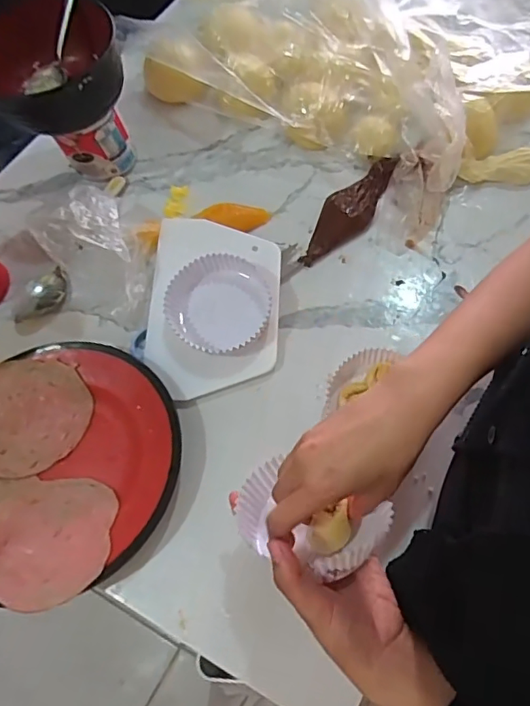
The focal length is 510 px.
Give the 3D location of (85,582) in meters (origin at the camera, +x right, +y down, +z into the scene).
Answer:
(-0.135, 0.179, 0.449)

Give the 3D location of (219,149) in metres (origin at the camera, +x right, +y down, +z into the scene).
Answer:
(-0.047, -0.245, 0.611)

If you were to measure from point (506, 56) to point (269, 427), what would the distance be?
0.507 metres

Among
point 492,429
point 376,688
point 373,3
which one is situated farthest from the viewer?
point 373,3

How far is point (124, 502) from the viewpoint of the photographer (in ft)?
1.561

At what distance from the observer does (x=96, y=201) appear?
20.42 inches

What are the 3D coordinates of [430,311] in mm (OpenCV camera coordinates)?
(176, -45, 510)

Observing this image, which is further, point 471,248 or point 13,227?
point 13,227

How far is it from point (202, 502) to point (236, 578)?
0.071 metres

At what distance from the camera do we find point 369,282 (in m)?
0.531

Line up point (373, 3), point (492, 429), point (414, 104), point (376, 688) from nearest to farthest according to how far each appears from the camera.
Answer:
point (492, 429) < point (376, 688) < point (373, 3) < point (414, 104)

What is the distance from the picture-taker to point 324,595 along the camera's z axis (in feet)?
1.075

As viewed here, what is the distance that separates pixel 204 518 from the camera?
0.475 m

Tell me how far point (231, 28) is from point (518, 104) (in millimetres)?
343

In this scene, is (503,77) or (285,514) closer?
(285,514)

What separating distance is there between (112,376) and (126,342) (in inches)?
1.87

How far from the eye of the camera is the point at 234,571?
18.06 inches

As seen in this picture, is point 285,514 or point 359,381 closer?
point 285,514

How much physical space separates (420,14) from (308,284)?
38.4cm

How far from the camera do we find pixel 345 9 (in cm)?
50.3

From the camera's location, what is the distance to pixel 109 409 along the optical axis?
1.675 feet

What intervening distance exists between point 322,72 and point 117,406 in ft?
1.358

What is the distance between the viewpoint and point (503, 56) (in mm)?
547
